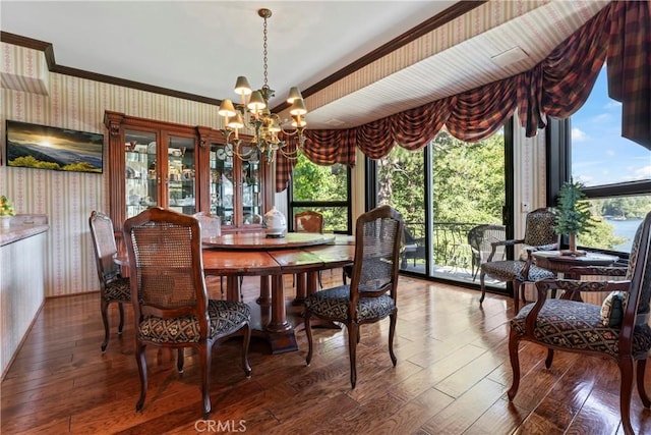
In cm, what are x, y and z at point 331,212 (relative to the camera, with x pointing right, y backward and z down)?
(9, -531, -9)

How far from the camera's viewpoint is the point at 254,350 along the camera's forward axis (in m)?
2.22

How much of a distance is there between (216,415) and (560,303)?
1941 millimetres

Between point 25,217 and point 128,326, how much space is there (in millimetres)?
1755

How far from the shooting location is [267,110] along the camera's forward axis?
106 inches

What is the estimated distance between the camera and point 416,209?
440 cm

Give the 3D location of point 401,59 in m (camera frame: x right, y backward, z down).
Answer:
(0.71, -2.93, -1.47)

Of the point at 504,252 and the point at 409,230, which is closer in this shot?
the point at 504,252

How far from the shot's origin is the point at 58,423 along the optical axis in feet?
4.82

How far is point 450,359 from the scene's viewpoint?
6.78 ft

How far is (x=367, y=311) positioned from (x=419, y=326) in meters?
1.05

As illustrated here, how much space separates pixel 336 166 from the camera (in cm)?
525

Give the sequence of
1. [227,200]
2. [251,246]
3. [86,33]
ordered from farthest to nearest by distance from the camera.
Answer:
[227,200] → [86,33] → [251,246]

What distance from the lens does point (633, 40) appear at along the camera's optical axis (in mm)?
1838

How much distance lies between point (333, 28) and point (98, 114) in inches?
118

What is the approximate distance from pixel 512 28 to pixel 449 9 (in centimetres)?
50

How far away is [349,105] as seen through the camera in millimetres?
3861

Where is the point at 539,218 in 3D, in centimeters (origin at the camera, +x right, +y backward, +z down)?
(206, -301, 1)

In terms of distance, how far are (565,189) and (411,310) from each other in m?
1.63

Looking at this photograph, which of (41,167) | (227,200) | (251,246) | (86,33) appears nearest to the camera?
(251,246)

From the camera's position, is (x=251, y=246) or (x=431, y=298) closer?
(x=251, y=246)

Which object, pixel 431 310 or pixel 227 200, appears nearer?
pixel 431 310

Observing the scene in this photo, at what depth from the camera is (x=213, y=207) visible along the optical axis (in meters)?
4.36
